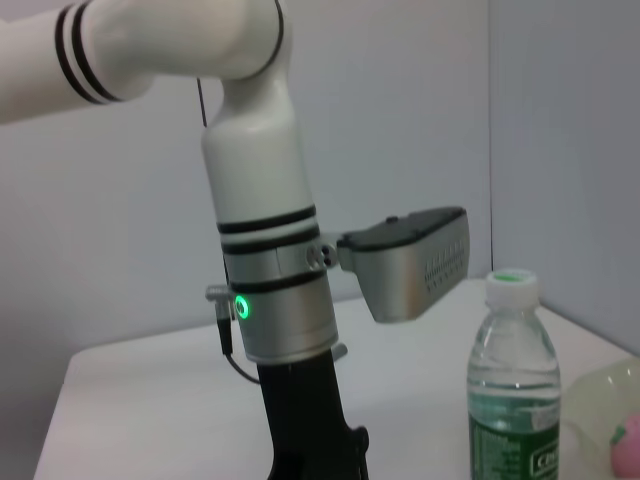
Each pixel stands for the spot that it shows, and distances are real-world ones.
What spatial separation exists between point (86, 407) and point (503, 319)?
1.503 ft

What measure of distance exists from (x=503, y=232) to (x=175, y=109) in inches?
19.32

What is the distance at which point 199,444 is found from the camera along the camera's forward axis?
55.1 cm

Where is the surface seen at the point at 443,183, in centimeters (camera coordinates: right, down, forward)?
(17.1, -8.4, 88.5)

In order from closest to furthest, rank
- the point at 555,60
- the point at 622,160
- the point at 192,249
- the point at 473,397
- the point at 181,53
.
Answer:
the point at 181,53, the point at 473,397, the point at 622,160, the point at 555,60, the point at 192,249

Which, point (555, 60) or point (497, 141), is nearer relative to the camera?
point (555, 60)

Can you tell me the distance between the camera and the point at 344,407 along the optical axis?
594 mm

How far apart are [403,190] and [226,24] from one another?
0.60 metres

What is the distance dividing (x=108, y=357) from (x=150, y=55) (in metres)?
0.54

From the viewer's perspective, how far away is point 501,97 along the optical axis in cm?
83.9

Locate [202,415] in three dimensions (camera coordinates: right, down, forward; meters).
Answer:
(-0.122, 0.172, 0.601)

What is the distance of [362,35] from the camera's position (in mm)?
802

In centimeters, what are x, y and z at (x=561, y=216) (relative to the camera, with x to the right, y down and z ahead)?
(28.7, -3.0, 74.5)

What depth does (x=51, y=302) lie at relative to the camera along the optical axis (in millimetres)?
779

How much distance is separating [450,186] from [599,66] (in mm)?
291

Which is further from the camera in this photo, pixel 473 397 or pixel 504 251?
pixel 504 251

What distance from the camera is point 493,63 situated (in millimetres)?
845

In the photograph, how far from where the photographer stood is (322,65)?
0.80m

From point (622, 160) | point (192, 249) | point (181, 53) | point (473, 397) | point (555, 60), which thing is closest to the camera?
point (181, 53)

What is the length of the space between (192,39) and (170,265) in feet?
1.79

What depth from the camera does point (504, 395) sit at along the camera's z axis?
15.22 inches

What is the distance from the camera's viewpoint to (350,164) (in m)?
0.84

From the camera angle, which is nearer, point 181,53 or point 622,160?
point 181,53
